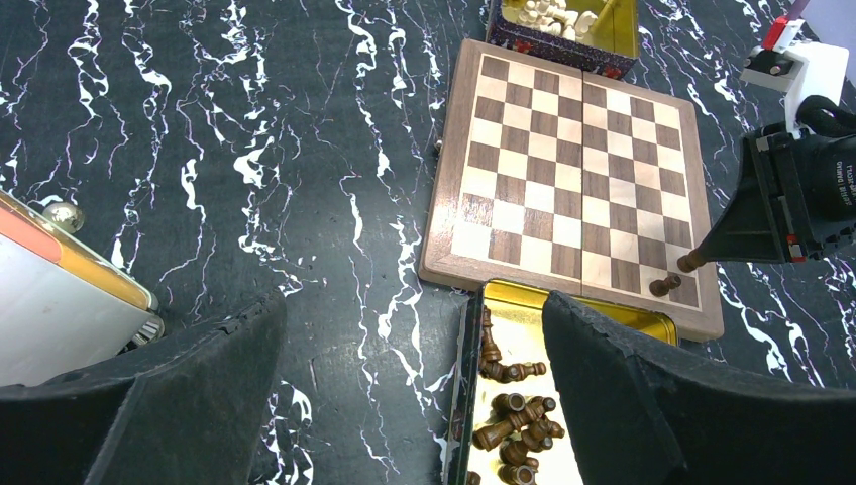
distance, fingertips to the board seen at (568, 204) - 12 inches
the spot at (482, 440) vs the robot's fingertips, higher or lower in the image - lower
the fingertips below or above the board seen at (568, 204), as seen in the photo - below
